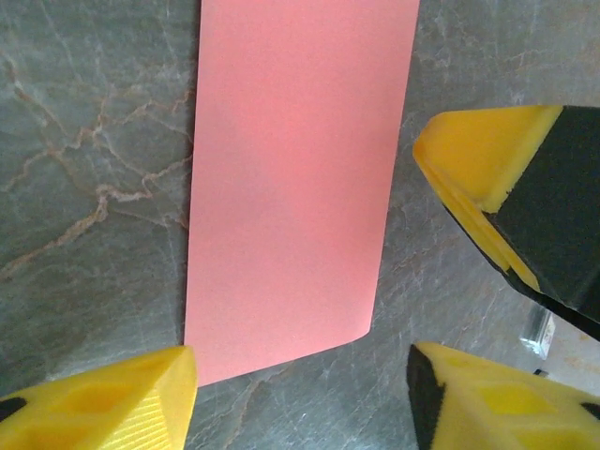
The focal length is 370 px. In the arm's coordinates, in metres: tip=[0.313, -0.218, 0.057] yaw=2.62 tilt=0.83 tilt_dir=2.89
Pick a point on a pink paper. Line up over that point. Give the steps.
Pink paper: at (303, 79)
Spot straight below the gripper: (204, 307)
Offset right in the image ~ 0.048 m
Offset up in the image ~ 0.075 m
Image right, in the arm's axes = (cos(yaw), sin(yaw)) = (cos(2.62), sin(2.62)) = (-0.867, 0.498)
Image up, in the arm's axes = (-sin(yaw), cos(yaw)) = (-0.498, -0.867)
Move = offset right * image right + offset up * image up = 0.048 * (-0.867, 0.498) + 0.075 * (-0.498, -0.867) = (-0.079, -0.041) m
Target = tip + move = (0.313, -0.218) + (-0.079, -0.041) = (0.234, -0.259) m
Distance to move = sqrt((-0.079)**2 + (-0.041)**2) = 0.089 m
Lined up already (within 0.02 m)? 0.089 >= 0.02, so no
